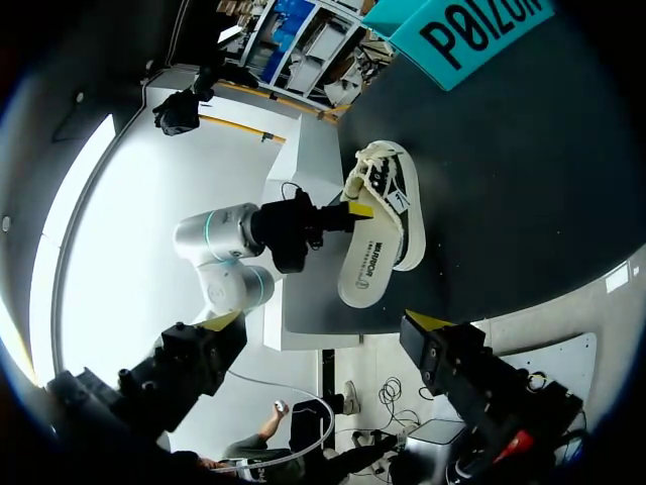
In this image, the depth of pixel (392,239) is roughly 288 mm.
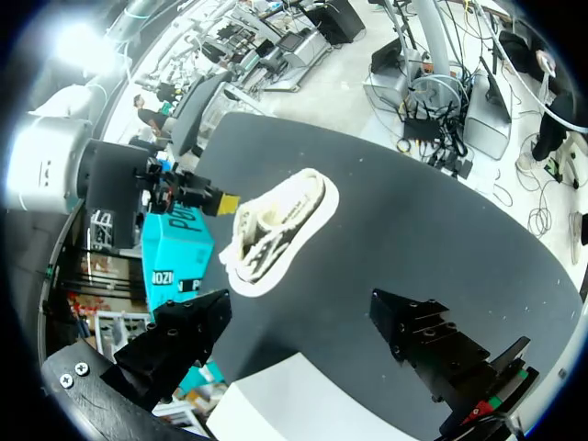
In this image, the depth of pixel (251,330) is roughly 366 mm.
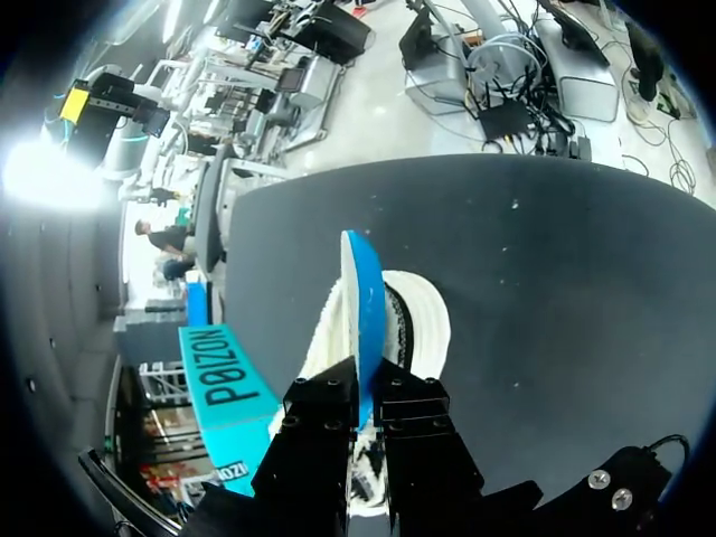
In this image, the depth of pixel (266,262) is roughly 372 mm.
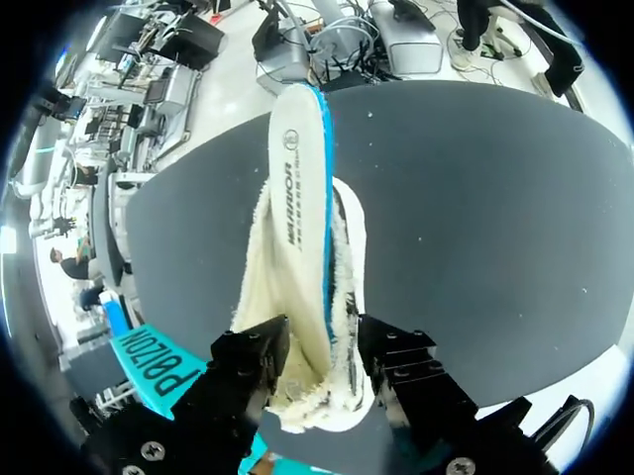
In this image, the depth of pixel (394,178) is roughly 155 mm.
